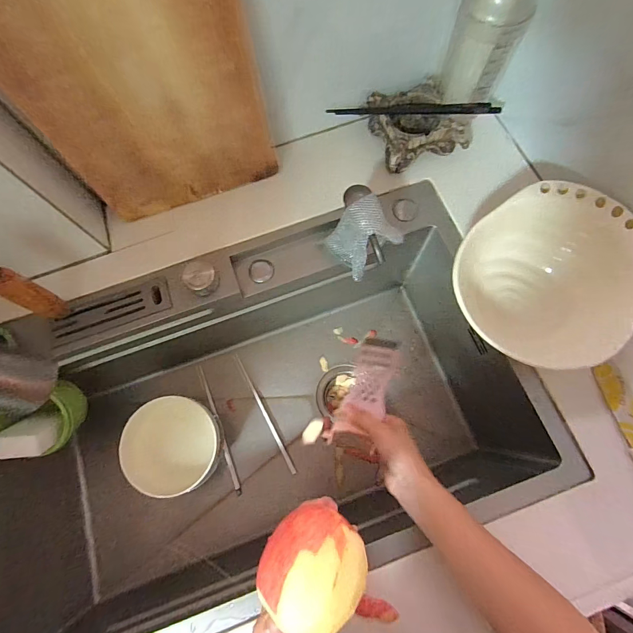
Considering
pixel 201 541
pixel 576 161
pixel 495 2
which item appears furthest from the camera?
pixel 201 541

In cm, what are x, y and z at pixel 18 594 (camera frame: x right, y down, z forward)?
(-37.9, 35.3, 44.2)

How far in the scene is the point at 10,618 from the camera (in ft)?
1.396

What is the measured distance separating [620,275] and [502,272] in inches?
4.85

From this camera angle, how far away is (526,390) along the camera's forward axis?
44.4 centimetres

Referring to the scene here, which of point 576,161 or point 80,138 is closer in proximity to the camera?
point 80,138

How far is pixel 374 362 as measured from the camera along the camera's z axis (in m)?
0.482

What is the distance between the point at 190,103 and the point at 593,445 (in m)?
0.630

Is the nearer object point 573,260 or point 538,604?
point 538,604

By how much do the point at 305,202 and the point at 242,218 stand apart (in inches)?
4.57

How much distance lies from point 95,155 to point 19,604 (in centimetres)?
57.2

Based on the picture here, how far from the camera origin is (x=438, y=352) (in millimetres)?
649

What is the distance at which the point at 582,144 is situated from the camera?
0.459 meters

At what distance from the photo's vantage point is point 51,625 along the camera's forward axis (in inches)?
18.40

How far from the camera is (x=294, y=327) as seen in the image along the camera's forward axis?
0.681 meters

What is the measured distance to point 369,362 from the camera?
48.4cm

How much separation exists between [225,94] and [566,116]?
0.453 metres

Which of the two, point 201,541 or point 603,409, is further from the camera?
point 201,541

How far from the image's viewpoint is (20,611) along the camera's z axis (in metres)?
0.438

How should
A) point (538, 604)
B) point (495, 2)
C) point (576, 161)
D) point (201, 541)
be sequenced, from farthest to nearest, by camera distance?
point (201, 541), point (576, 161), point (495, 2), point (538, 604)

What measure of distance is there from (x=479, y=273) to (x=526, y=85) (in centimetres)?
30.4

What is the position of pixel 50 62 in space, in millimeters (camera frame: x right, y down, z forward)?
(-259, -246, 338)

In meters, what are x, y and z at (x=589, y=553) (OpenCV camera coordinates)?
(0.316, 0.273, 0.402)
